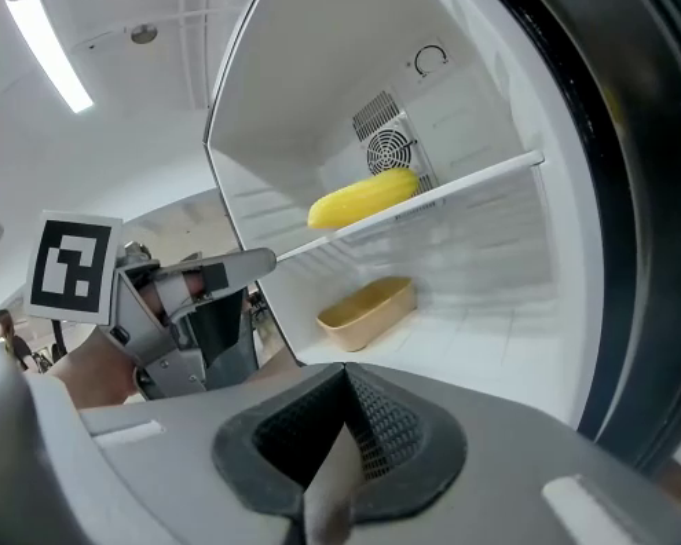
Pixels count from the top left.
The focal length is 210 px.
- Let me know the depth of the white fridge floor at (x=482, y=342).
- Maybe 8.3in.
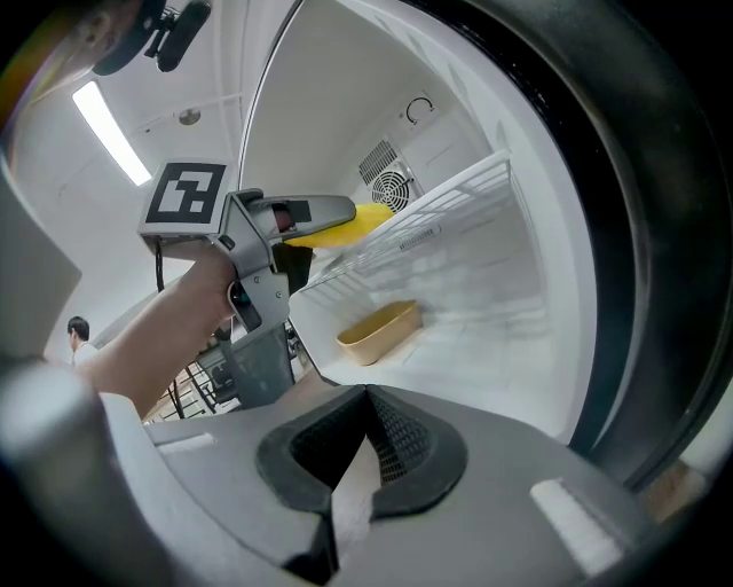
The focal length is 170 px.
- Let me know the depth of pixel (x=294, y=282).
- Maybe 7.9in.
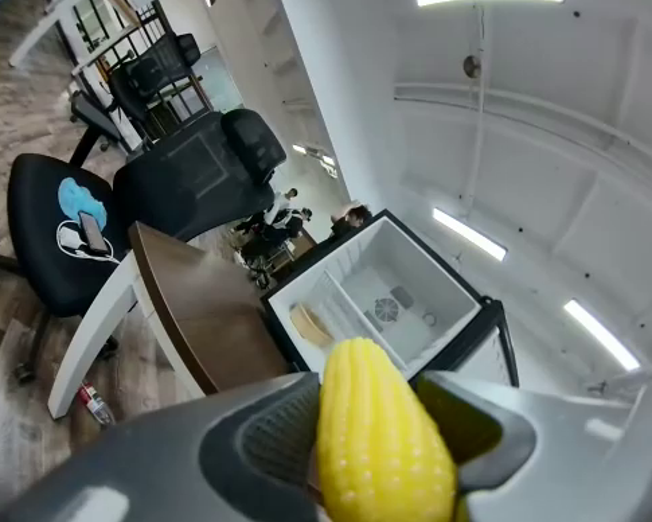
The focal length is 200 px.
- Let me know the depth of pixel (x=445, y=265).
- Maybe 19.2in.
